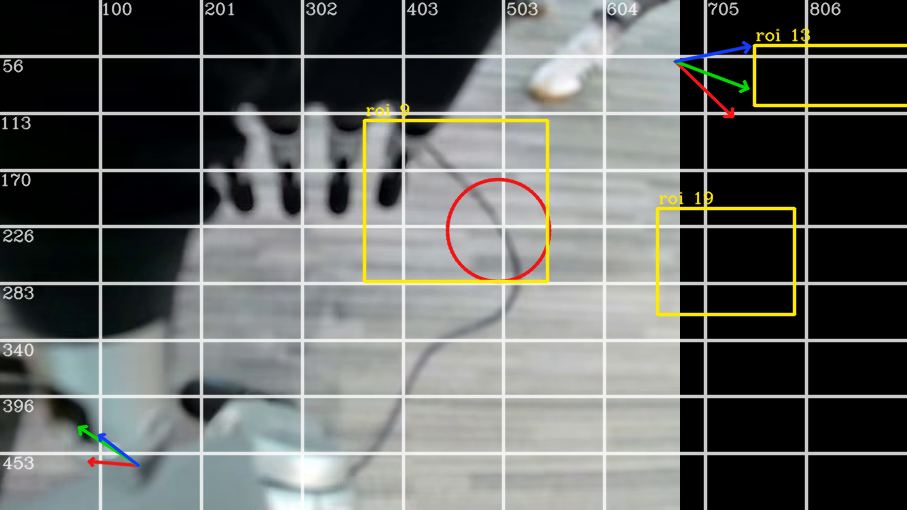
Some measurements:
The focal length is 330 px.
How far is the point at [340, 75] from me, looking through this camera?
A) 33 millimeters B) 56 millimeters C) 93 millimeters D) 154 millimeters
C
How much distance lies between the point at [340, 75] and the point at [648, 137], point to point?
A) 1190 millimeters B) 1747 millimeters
A
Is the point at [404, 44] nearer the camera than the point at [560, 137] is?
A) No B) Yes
B
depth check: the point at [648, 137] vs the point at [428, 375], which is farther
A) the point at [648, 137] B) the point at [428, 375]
A
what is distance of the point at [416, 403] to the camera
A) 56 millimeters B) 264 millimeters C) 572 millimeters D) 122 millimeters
C
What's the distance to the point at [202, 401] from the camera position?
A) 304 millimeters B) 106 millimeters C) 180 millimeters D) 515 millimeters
D
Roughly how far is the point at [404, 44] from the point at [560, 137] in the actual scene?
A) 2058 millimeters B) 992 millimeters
B
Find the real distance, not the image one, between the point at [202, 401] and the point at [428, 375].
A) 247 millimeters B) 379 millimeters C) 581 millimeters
B
